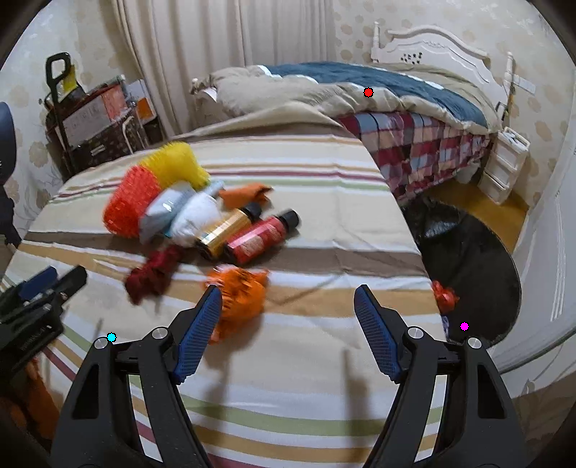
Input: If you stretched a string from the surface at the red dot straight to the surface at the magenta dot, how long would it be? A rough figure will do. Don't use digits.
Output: Fifty-seven centimetres.
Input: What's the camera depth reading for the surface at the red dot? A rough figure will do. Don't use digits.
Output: Forty-six centimetres.
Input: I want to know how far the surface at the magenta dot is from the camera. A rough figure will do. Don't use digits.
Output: Twenty-six centimetres.
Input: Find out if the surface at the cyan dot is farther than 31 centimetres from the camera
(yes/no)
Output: No.
